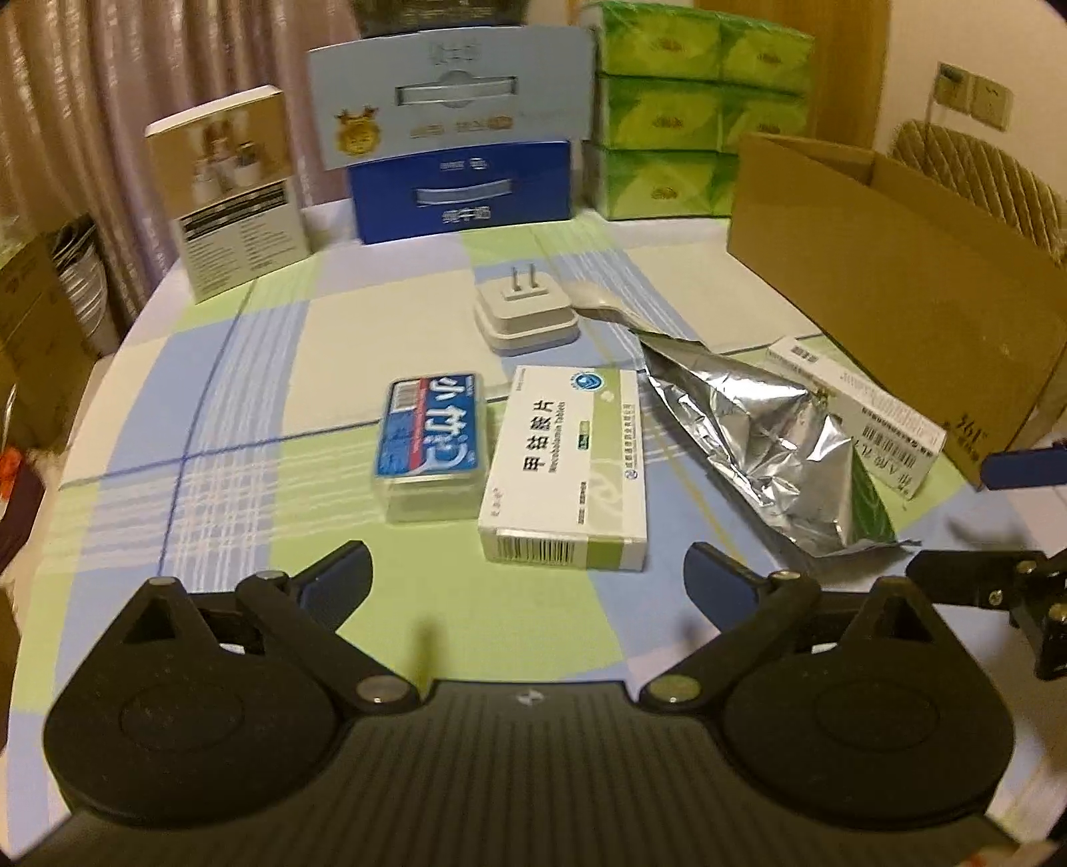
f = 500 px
Would a robot that picked up the white carton @ [565, 492] and carried it to the plug adapter need to move it farther from the camera or closer to the camera? Answer: Farther.
In the robot's view, is the plug adapter wider than 0.1 m? (yes/no) Answer: No.
Is the white carton @ [565, 492] narrow enough to grasp if the fingers open to 0.1 m? (yes/no) Answer: Yes.
